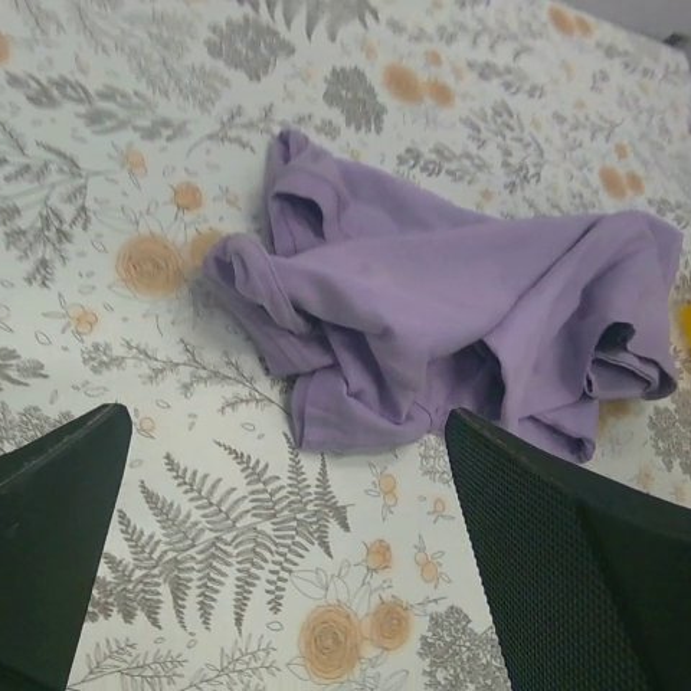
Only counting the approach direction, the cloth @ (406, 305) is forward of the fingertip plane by 14.2 centimetres.
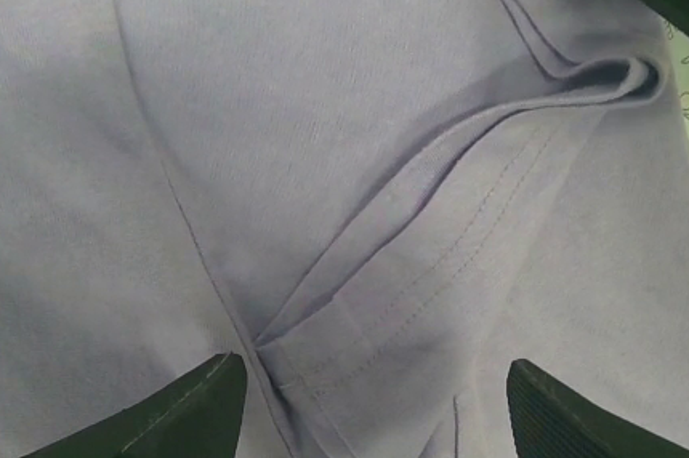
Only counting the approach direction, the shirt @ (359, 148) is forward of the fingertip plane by 5.2 centimetres.
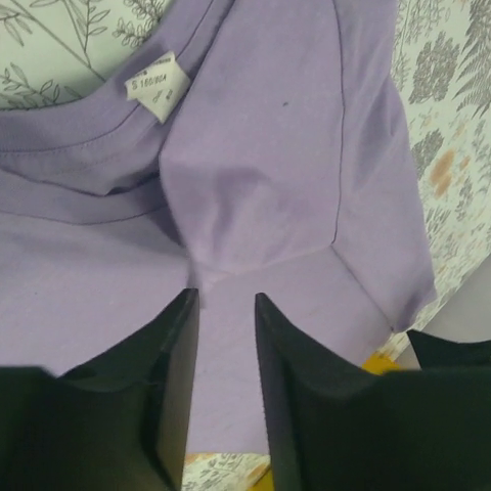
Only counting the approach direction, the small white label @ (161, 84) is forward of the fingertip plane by 8.3 centimetres.
